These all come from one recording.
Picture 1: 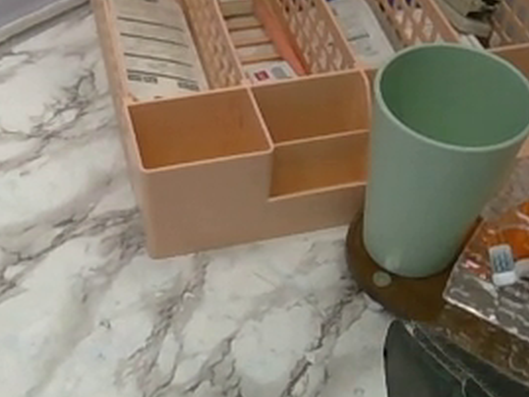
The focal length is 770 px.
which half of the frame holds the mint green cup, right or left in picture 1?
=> right
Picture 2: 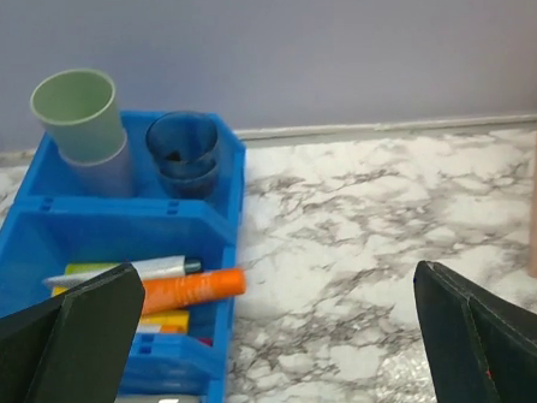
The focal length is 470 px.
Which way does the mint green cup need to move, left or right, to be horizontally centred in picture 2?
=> right
